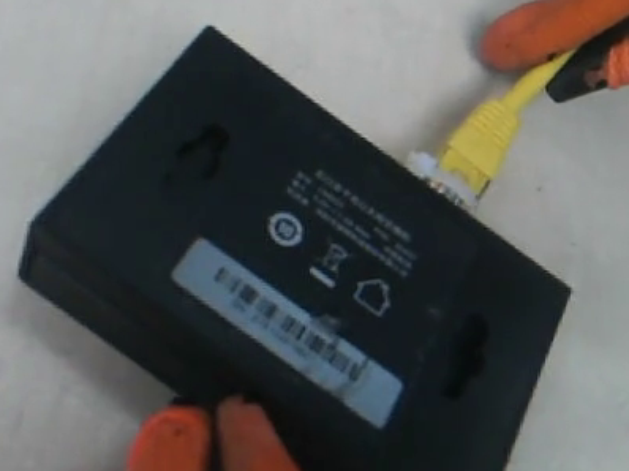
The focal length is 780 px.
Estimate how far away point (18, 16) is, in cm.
16.0
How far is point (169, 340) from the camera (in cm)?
12.0
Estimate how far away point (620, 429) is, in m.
0.161
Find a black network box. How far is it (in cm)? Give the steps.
Pixel: (237, 241)
Edges: (103, 144), (513, 442)
Apparent size = √((513 − 103)² + (442 − 144)²) = 507 px
Actual size ≈ 7.9 cm
Depth = focal length × actual size ÷ apparent size = 780 × 7.9 ÷ 507 = 12.2 cm
